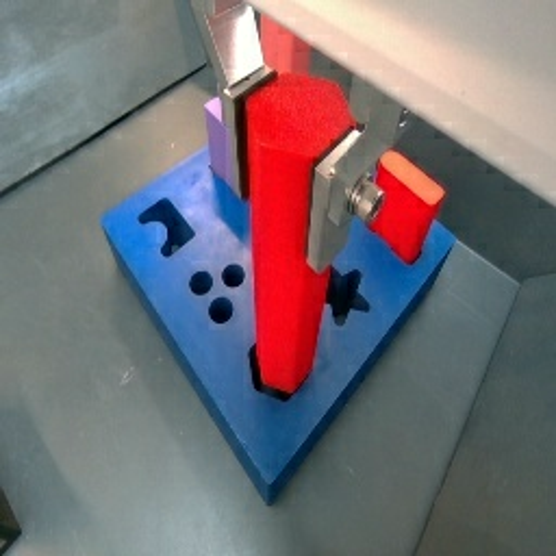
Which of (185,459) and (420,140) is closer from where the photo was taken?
(185,459)

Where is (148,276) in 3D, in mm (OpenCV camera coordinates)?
(-100, -1, 275)

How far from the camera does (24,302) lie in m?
0.322

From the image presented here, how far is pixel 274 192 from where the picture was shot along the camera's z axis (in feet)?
0.421

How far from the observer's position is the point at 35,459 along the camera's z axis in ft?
0.844

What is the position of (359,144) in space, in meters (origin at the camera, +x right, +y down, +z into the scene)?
(0.029, -0.033, 0.112)

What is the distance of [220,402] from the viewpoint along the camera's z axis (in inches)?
8.98

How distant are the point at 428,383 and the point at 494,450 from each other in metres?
0.063

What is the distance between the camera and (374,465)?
260 mm

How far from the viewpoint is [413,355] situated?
0.998 feet

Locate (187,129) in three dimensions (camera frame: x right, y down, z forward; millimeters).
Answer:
(-112, -149, 451)

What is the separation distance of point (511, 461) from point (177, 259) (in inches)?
10.55

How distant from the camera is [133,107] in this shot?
1.527ft

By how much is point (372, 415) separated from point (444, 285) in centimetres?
13.6

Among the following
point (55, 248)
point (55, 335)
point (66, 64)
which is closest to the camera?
point (55, 335)

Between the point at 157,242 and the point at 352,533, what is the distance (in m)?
0.230

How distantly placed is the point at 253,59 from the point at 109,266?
0.271m

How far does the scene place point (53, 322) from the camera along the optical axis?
31.2 cm

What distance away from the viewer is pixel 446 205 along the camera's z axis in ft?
1.204

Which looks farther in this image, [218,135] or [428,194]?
[218,135]

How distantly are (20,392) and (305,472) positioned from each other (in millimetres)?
241

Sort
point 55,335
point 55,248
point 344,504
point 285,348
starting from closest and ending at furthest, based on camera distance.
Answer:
point 285,348, point 344,504, point 55,335, point 55,248

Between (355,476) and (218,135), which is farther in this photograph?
(218,135)
